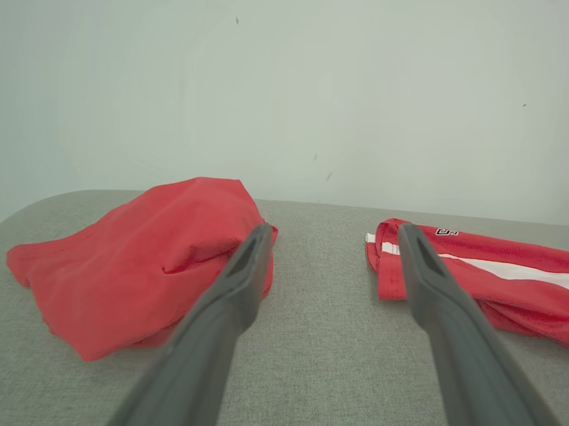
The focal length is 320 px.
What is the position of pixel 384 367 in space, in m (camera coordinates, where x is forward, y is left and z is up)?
(0.247, -0.078, -0.121)

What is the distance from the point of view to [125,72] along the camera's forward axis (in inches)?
20.02

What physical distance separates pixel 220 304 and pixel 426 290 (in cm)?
5.1

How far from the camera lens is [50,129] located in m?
0.54

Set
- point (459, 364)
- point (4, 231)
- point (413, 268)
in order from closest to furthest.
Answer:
point (459, 364) < point (413, 268) < point (4, 231)

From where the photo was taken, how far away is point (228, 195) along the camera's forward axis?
270mm

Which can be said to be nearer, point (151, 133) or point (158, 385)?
point (158, 385)

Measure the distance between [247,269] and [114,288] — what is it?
157 millimetres

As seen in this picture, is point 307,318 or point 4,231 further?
point 4,231

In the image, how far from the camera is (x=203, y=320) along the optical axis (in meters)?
0.08

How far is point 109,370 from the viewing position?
0.24m

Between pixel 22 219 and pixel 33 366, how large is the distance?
0.24 m

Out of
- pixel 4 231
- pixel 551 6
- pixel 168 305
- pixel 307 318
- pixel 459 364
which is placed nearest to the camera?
pixel 459 364

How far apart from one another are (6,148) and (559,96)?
987 millimetres

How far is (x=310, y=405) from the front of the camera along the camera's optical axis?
0.22 meters

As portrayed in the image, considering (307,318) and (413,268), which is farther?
(307,318)

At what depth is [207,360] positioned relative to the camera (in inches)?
2.72

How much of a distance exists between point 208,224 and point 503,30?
0.60 metres

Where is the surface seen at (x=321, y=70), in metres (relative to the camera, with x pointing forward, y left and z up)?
(0.518, -0.060, 0.235)

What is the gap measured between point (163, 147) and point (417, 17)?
0.47 m

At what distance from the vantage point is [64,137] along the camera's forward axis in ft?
1.80

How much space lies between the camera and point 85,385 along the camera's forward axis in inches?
9.03

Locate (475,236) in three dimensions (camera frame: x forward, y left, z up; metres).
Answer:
(0.353, -0.224, -0.029)
